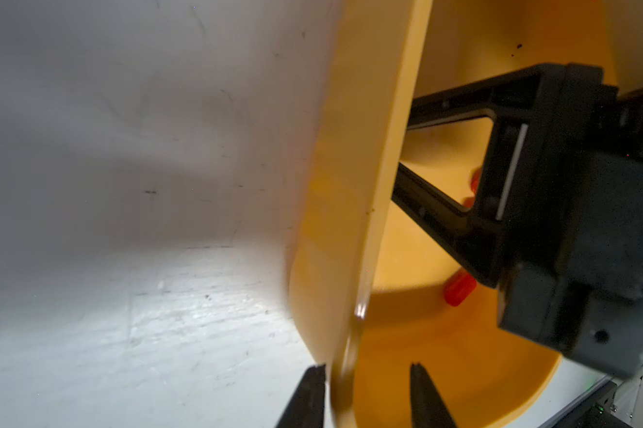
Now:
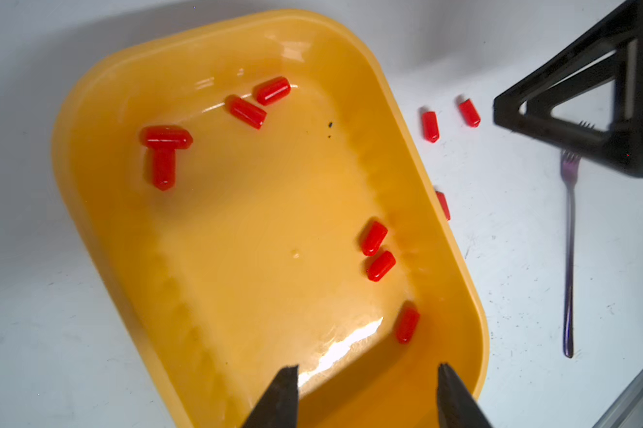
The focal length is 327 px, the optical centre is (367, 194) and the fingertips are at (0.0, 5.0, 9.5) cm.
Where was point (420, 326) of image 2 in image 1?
[470, 297]
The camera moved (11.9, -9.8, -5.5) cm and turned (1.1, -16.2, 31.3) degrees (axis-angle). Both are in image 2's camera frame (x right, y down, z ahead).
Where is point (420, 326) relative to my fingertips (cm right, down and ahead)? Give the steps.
Same point in image 1: (470, 297)
Lens distortion: small
Without the rotation = (470, 297) rotated by (-1.1, 16.2, -31.3) degrees = (632, 213)
Shift in x = 632 − 420 = 212 px
Pixels from centre = 632 − 367 = 265 px
Depth = (focal length × move right − pixels from centre × move ahead) ÷ shift = (327 × 11.9 − 265 × (-5.5)) ÷ 212 = (3891.3 − (-1457.5)) ÷ 212 = 5348.8 ÷ 212 = 25.2 cm
Right of the camera ≈ 4.1 cm
Down from the camera ≈ 9.6 cm
From the fingertips = (right, down, depth) − fingertips = (4.1, 9.6, 25.2) − (0.0, 5.0, 9.5) = (4.1, 4.6, 15.7) cm
Between the fingers? no
